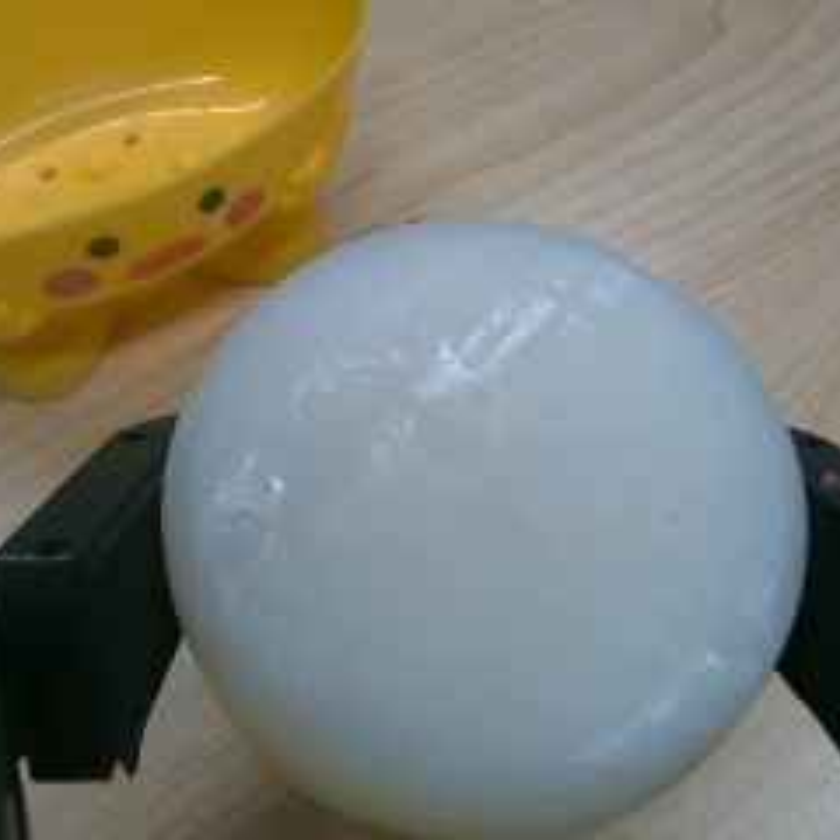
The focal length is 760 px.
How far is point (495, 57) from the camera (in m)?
0.23
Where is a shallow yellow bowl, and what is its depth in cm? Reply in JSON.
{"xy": [5, 155], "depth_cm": 17.2}
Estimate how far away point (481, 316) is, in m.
0.07
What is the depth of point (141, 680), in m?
0.08
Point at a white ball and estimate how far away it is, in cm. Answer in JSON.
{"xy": [484, 526], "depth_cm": 6.7}
